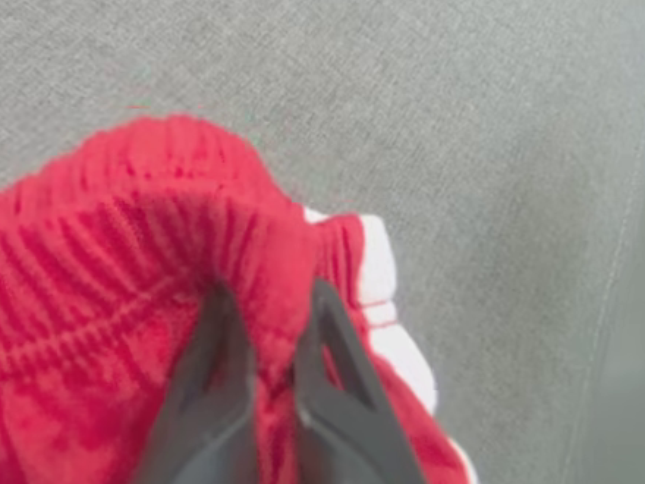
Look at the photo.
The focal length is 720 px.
[request] Point (415, 82) or point (468, 399): which one is nearer the camera?
[reply] Point (468, 399)
[request] Is it point (458, 316) or point (641, 84) that's farther from the camera?
[reply] Point (641, 84)
[request] For this image, determine the depth of point (547, 157).
[reply] About 28.8 centimeters
[request] Point (625, 18) is how far from the camera?
[reply] About 36.7 centimeters
[request] How far does point (415, 82) sit from point (641, 84)?
[reply] About 13.0 centimeters
[request] Point (581, 46) — depth?
[reply] About 33.7 centimeters
[request] I'm wondering how far point (625, 18) is from point (458, 316).
[reply] About 22.1 centimeters
